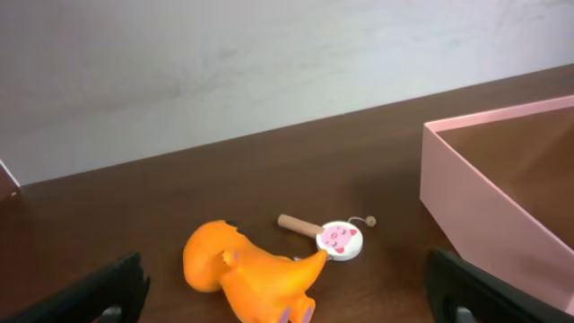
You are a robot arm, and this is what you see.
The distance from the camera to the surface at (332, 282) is 11.2 in.
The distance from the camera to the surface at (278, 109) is 23.9 in.
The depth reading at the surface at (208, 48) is 21.3 in.
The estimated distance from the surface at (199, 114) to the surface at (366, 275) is 17.9 in.
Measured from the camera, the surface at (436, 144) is 11.3 in away.
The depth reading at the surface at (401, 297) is 10.1 in.
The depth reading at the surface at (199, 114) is 23.4 in.
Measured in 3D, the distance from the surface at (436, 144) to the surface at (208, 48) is 17.1 in.
